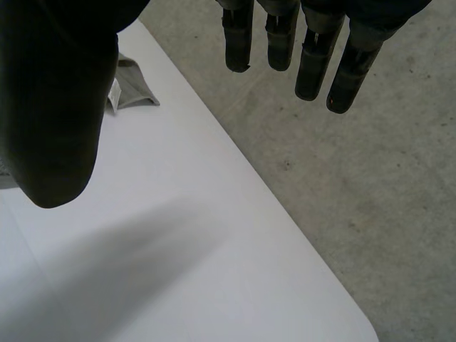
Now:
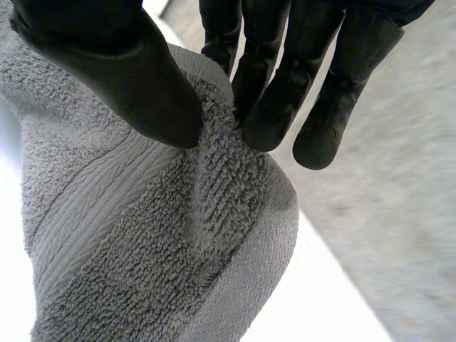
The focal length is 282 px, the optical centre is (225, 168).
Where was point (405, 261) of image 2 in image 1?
[332, 202]
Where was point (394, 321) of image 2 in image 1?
[324, 247]
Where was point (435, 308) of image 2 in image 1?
[351, 233]
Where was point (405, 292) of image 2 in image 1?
[332, 225]
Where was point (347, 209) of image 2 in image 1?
[290, 165]
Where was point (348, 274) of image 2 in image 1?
[291, 216]
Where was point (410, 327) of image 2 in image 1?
[335, 249]
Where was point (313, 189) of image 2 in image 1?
[264, 150]
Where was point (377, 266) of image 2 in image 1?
[313, 207]
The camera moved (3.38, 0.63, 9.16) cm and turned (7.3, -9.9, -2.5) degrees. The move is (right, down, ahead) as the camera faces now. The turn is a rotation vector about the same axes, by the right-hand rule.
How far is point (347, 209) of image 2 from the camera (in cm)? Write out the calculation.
In image 1: (290, 165)
Lens distortion: small
Corrected for the turn = (290, 165) rotated by (-7.3, 9.9, 2.5) degrees = (344, 206)
Shift in x = 344 - 347 = -3 px, too small to triangulate
Depth by eye ≈ 55.0 cm
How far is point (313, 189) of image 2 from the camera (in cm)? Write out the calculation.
In image 1: (264, 150)
Lens distortion: small
Corrected for the turn = (264, 150) rotated by (-7.3, 9.9, 2.5) degrees = (315, 189)
Shift in x = 315 - 313 = 2 px, too small to triangulate
Depth by eye ≈ 59.2 cm
